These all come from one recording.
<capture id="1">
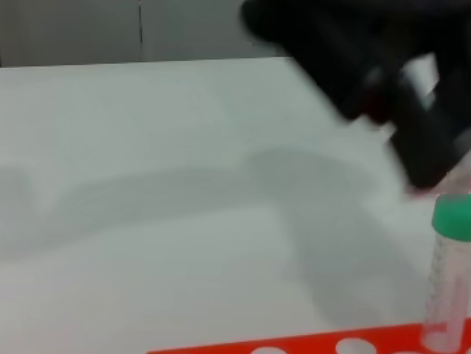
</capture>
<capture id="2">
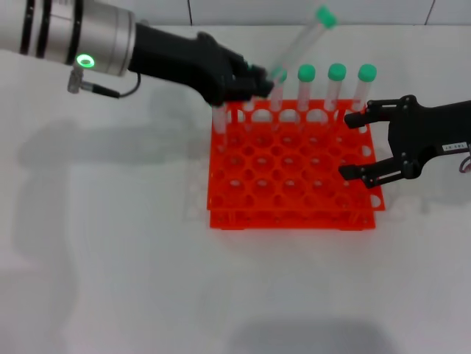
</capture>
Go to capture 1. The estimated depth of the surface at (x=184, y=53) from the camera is 1.917 metres.
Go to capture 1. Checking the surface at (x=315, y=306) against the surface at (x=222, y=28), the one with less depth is the surface at (x=315, y=306).
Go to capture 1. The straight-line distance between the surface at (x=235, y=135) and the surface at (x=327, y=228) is 0.162 metres.
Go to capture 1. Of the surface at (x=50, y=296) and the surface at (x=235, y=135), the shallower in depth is the surface at (x=50, y=296).
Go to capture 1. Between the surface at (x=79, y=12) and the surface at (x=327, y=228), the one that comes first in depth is the surface at (x=327, y=228).
